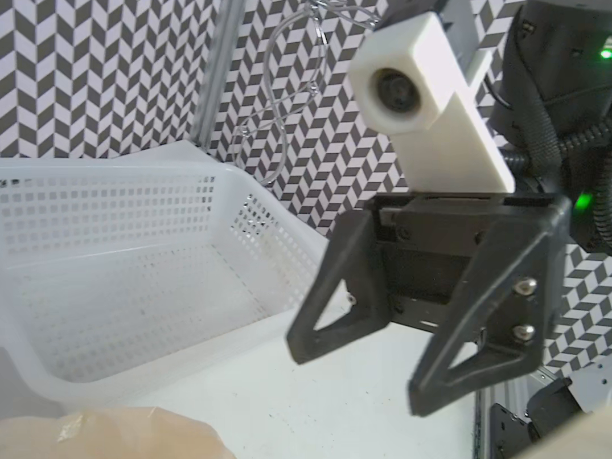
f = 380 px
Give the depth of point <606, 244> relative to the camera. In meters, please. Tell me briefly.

0.230 m, roughly.

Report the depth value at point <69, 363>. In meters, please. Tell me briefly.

Close to 0.358 m.

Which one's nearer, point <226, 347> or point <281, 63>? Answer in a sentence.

It's point <226, 347>.

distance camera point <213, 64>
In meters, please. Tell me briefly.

About 0.783 m.

